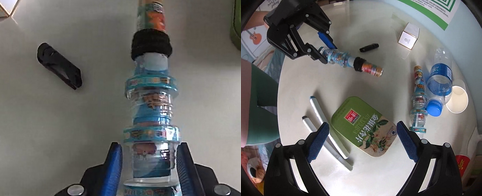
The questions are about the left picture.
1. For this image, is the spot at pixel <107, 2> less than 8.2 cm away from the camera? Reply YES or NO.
NO.
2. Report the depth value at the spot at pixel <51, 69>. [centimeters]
Approximately 15.2 cm.
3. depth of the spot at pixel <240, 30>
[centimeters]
Approximately 13.2 cm.
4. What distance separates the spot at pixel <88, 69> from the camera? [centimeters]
Approximately 15.4 cm.
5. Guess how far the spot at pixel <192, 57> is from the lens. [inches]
Approximately 5.7 in.
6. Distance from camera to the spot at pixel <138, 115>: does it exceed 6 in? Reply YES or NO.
NO.
